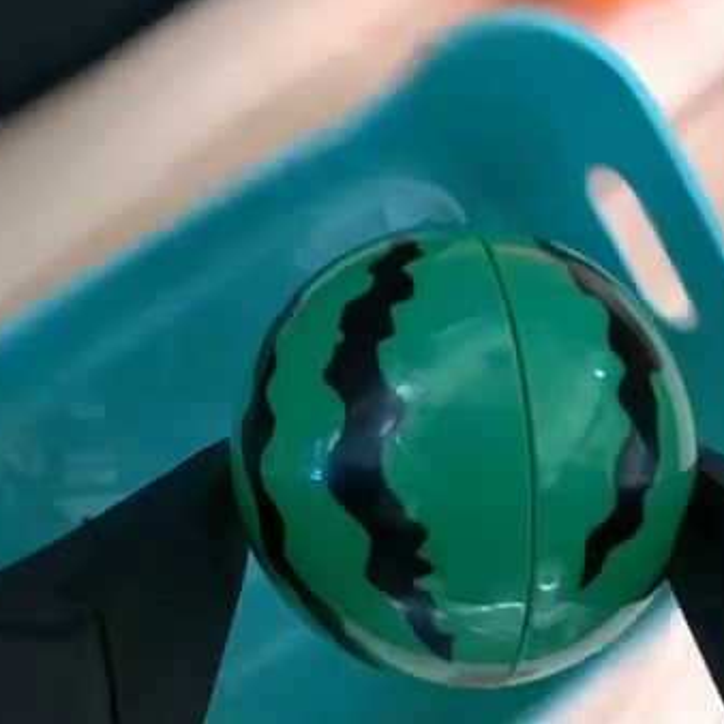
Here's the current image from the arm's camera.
<question>How wide is the ball near (468, 450), so I know how far to open the claw?
A: 5.0 cm B: 10.7 cm</question>
<answer>A</answer>
<question>Give me the range from the camera to the ball near (468, 450).
A: 11.7 cm B: 3.9 cm C: 6.7 cm</question>
<answer>C</answer>
